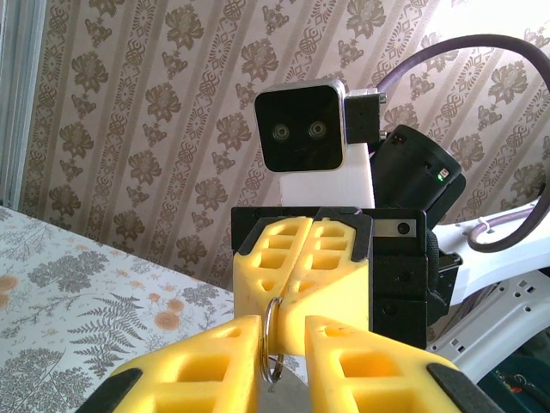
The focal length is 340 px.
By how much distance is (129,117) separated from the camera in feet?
2.087

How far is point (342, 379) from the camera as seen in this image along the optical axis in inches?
2.37

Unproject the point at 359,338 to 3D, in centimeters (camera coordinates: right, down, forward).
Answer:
(1.8, 2.9, 7.5)

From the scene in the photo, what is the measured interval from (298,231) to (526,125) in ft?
2.202

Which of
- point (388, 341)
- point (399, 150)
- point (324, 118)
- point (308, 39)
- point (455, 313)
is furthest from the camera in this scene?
point (455, 313)

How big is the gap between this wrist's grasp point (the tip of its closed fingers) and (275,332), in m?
0.003

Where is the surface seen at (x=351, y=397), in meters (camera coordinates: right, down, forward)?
(0.012, 0.032, 0.056)

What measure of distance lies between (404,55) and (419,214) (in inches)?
20.36

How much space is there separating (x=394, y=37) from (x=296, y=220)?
550 millimetres

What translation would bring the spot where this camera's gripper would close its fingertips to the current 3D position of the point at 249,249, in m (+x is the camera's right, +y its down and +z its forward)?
(-0.013, -0.018, 0.039)

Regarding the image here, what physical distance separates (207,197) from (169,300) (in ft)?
0.698

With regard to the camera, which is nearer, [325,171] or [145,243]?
[325,171]

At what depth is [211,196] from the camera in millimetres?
682

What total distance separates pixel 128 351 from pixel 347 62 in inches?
22.83

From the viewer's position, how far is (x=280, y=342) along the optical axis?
95 millimetres

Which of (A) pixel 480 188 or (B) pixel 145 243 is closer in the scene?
(A) pixel 480 188

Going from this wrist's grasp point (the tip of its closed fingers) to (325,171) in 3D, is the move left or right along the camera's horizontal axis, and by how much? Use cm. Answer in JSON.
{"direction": "right", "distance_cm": 2.3}

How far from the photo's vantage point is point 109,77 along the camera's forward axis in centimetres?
61.3

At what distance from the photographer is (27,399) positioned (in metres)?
0.367

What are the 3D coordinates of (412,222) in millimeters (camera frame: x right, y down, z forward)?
(68, 8, 167)

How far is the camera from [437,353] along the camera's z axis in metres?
0.417

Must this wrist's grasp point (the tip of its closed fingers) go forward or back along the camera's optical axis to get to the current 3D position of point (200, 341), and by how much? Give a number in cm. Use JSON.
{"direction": "back", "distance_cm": 1.9}

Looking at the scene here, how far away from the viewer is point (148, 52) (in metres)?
0.596

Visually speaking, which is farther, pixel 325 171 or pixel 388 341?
pixel 325 171

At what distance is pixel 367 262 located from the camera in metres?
0.115

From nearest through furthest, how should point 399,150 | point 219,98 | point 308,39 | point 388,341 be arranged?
point 388,341, point 399,150, point 308,39, point 219,98

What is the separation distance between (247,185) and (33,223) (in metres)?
0.412
